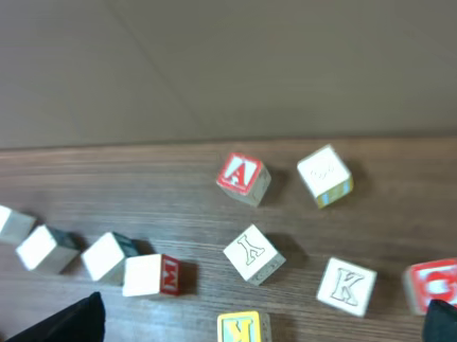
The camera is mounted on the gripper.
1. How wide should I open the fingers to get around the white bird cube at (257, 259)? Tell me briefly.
It measures about 1.4 in.
